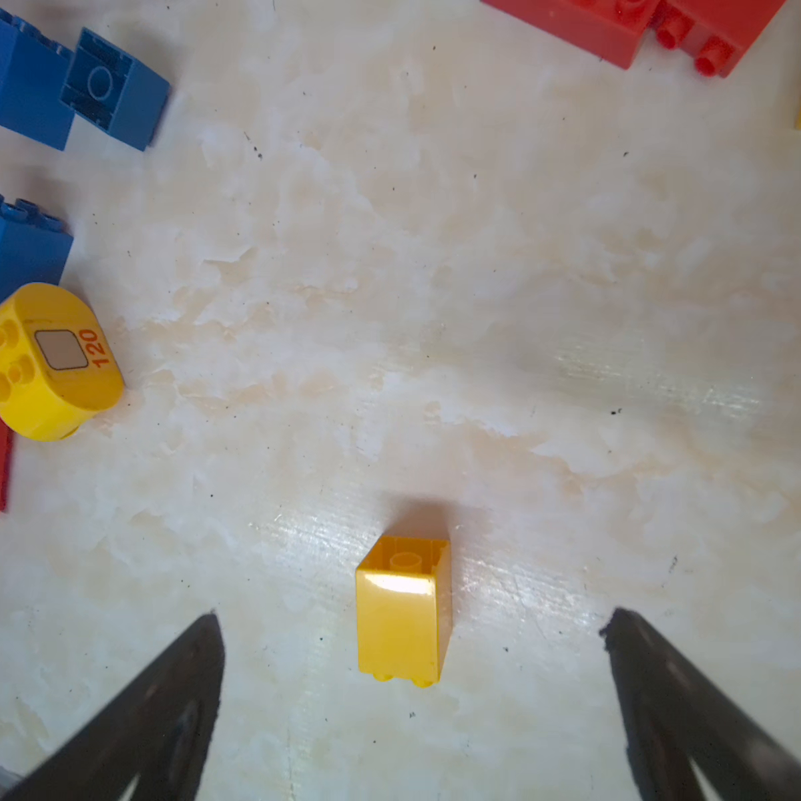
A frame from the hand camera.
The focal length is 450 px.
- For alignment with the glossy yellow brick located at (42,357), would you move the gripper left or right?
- Left
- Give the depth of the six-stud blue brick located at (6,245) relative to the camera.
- 20.5 centimeters
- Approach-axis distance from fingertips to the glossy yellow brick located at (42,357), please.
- 11.7 centimeters
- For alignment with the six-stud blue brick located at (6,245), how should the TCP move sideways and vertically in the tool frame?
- Left: 18.7 centimeters / up: 5.1 centimeters
